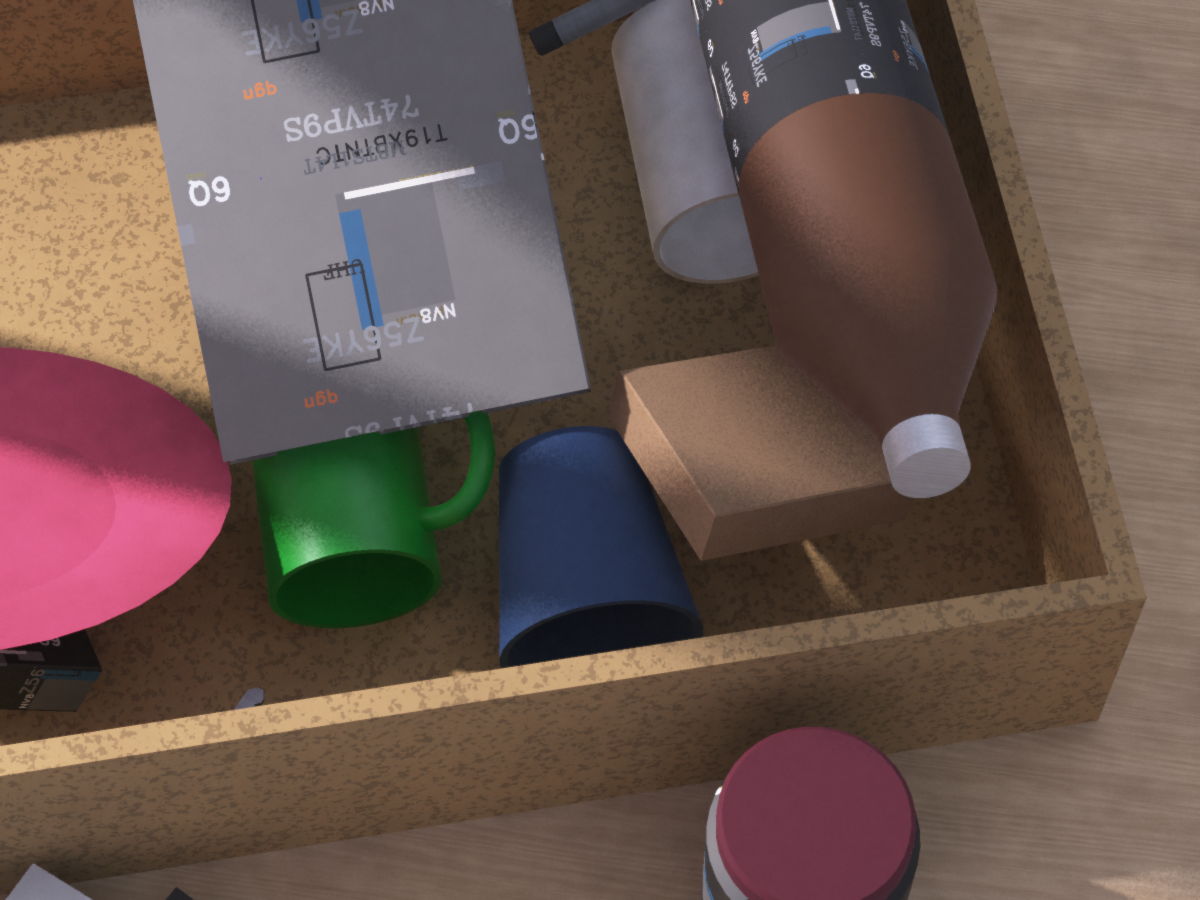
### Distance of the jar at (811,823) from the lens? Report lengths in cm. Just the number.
100.7

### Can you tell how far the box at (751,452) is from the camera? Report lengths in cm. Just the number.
109.7

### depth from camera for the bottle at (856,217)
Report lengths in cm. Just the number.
103.1

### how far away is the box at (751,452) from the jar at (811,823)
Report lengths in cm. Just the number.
16.5

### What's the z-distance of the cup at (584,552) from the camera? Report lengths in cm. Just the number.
108.3

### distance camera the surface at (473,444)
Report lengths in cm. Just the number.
112.0

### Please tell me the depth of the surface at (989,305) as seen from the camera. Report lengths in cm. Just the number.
104.8

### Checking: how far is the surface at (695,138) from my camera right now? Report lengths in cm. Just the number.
118.8

